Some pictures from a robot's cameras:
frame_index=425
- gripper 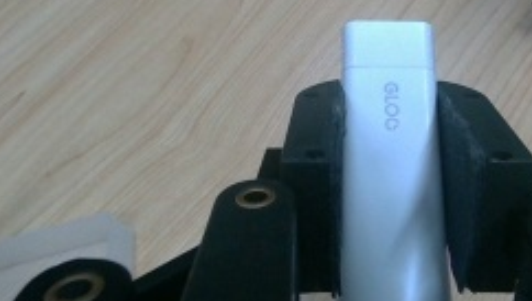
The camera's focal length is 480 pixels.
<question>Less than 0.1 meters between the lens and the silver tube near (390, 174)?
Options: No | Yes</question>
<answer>Yes</answer>
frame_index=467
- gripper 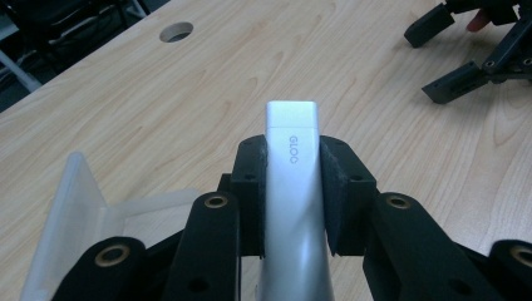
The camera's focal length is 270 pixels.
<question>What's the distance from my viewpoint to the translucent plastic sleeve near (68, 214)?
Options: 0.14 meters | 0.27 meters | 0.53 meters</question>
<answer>0.14 meters</answer>
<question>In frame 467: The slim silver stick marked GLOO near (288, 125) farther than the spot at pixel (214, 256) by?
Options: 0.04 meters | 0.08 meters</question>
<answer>0.04 meters</answer>
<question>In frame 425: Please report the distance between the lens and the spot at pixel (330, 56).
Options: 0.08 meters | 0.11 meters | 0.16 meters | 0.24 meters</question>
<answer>0.24 meters</answer>
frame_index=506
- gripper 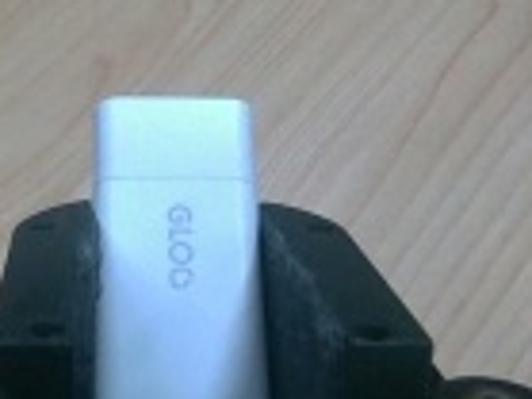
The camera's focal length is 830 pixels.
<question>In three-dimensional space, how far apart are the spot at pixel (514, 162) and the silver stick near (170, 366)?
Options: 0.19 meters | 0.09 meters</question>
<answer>0.19 meters</answer>
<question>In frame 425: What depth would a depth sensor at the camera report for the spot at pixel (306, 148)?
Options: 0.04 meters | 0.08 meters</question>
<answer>0.08 meters</answer>
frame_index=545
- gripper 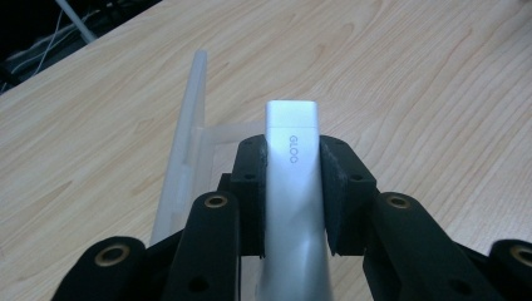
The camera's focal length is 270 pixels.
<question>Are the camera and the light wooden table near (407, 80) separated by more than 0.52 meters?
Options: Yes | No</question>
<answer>No</answer>
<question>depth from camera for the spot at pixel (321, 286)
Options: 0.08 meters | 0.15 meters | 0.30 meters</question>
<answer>0.08 meters</answer>
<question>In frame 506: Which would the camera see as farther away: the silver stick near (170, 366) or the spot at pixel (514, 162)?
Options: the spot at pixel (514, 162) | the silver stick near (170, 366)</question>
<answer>the spot at pixel (514, 162)</answer>
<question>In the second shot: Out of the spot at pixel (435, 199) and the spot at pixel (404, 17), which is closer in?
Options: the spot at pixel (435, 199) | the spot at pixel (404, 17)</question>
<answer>the spot at pixel (435, 199)</answer>
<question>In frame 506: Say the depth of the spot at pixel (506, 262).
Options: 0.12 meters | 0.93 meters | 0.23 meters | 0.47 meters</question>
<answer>0.23 meters</answer>
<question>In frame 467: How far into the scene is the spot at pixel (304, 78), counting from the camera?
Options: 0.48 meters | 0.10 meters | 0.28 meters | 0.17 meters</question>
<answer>0.28 meters</answer>
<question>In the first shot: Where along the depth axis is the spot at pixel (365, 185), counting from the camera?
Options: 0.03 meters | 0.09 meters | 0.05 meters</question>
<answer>0.09 meters</answer>
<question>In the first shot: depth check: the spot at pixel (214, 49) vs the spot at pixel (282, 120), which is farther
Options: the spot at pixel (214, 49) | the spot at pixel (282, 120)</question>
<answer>the spot at pixel (214, 49)</answer>
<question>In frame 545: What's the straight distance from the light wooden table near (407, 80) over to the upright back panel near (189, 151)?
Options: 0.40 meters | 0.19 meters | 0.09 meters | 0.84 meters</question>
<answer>0.19 meters</answer>
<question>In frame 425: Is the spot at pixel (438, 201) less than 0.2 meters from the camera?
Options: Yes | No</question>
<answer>Yes</answer>
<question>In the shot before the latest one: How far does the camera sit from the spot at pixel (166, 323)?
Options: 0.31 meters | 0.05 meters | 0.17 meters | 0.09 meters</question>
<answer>0.09 meters</answer>
